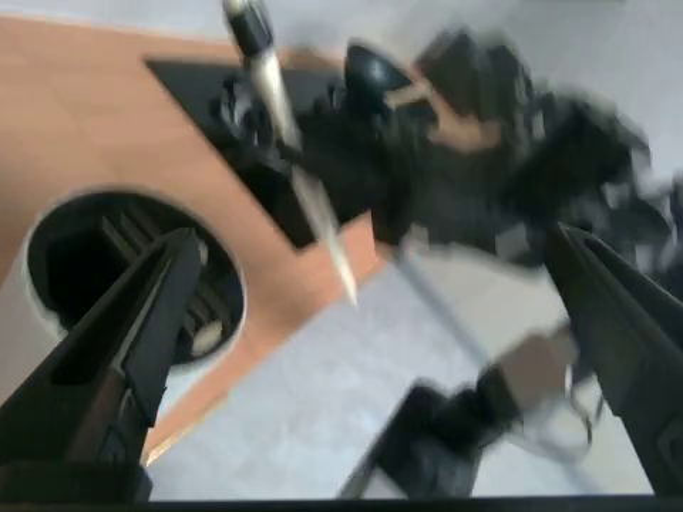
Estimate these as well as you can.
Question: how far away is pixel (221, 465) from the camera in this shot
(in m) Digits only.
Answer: 1.280

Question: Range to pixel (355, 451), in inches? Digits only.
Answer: 65.3

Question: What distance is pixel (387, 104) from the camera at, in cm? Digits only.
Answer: 97.9

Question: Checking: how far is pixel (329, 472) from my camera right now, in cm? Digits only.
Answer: 154.3

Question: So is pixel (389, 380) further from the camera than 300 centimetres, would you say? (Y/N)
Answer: N

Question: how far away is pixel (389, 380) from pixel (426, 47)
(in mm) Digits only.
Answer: 1337

